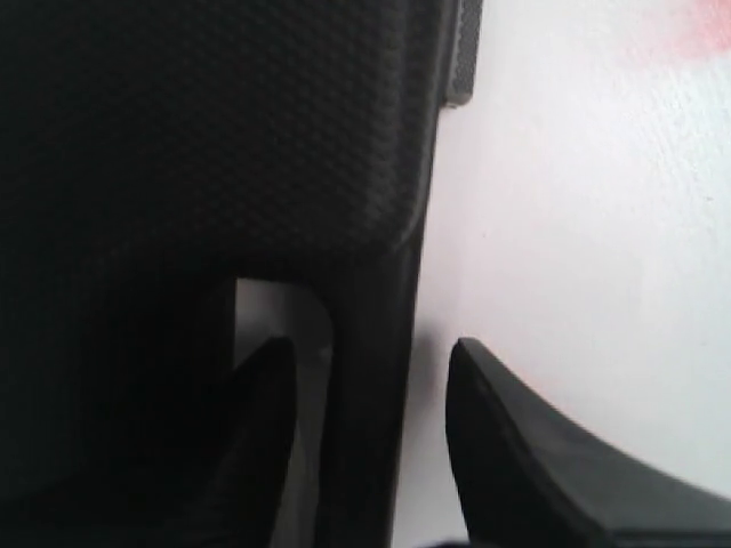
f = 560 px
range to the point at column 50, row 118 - 7.1 cm
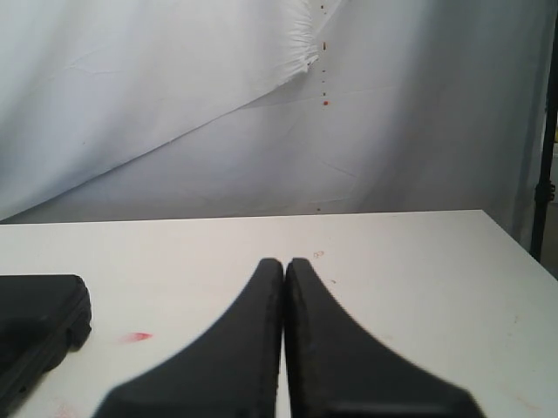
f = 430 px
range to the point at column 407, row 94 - 87.8 cm
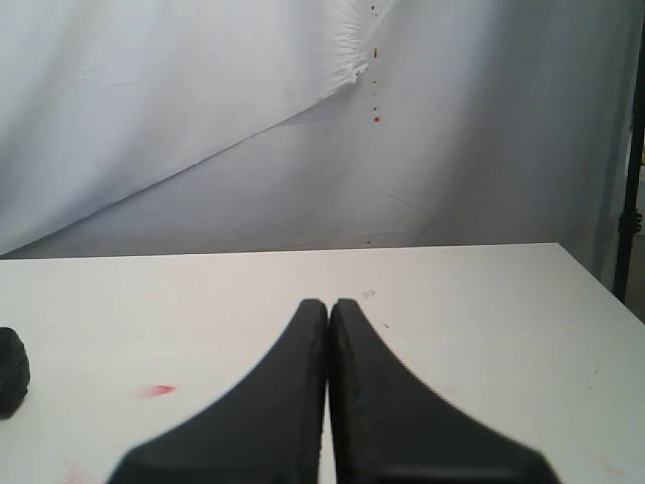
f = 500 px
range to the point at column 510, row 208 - 94.3 cm
